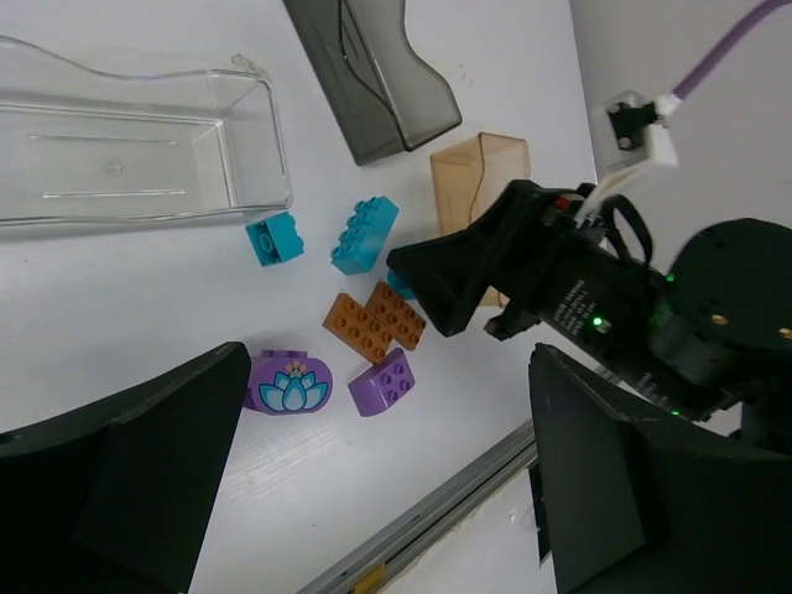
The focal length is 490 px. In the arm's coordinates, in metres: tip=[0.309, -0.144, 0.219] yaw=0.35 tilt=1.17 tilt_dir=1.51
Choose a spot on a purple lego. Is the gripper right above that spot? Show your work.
Purple lego: pixel (389, 380)
Spot straight below the gripper: (157, 357)
Error right in the picture ≈ 0.177 m
Error up in the picture ≈ -0.017 m
Picture right, in the arm's axes = (cos(yaw), sin(yaw)) = (cos(0.35), sin(0.35)) = (0.939, 0.343)
Picture up, in the arm's axes = (-sin(yaw), cos(yaw)) = (-0.343, 0.939)
Move = error right * picture right + error up * picture up = 0.177 * (0.939, 0.343) + (-0.017) * (-0.343, 0.939) = (0.172, 0.045) m
Goal = tip + move = (0.309, -0.144) + (0.172, 0.045) = (0.481, -0.099) m
Length of the move = sqrt(0.172^2 + 0.045^2) = 0.178 m
Lined up (within 0.02 m)? 0.178 >= 0.02, so no
